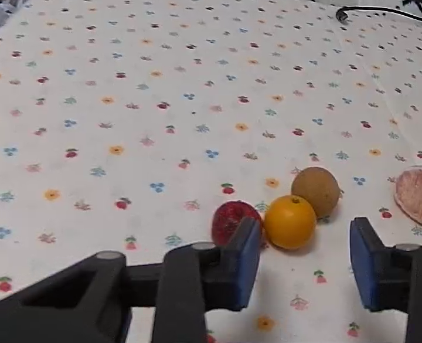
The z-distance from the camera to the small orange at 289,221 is 19.5 centimetres.
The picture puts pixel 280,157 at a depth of 25.5 centimetres.
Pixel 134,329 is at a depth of 16.6 centimetres.
